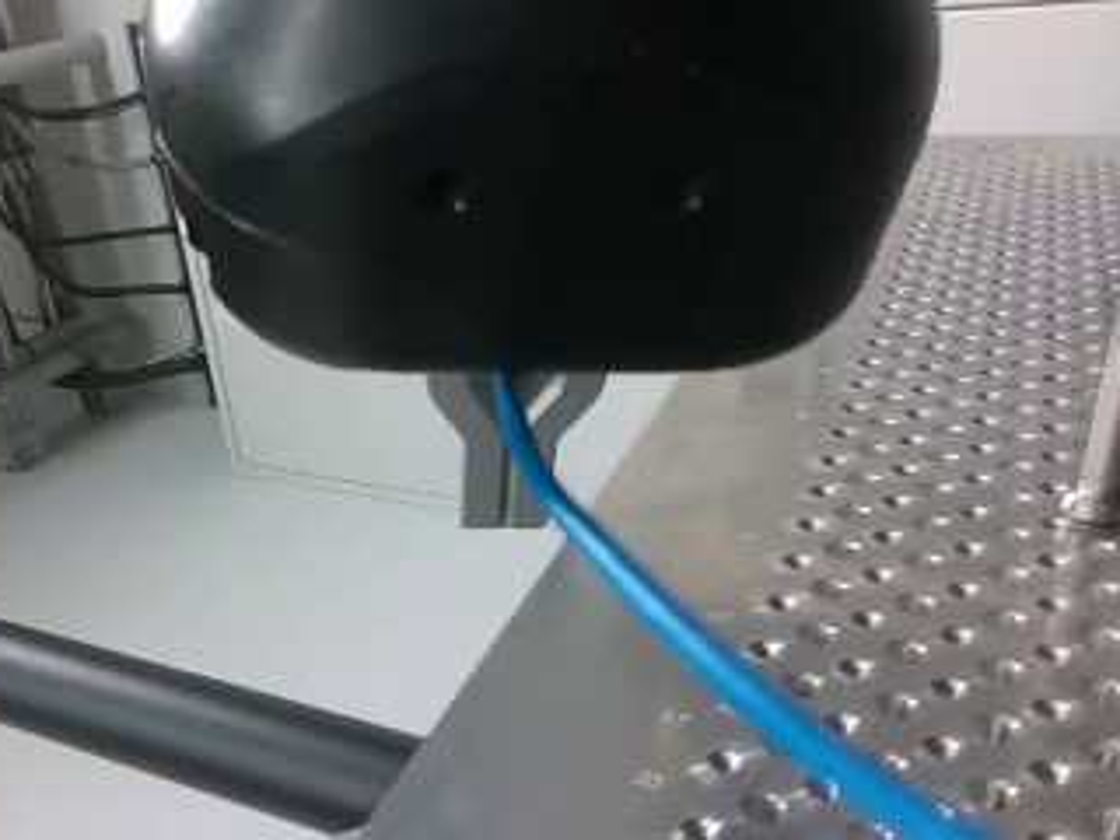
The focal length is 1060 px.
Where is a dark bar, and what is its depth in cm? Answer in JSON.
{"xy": [281, 757], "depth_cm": 28.1}
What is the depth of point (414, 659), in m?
1.332
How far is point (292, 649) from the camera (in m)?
1.369
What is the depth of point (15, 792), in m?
1.186
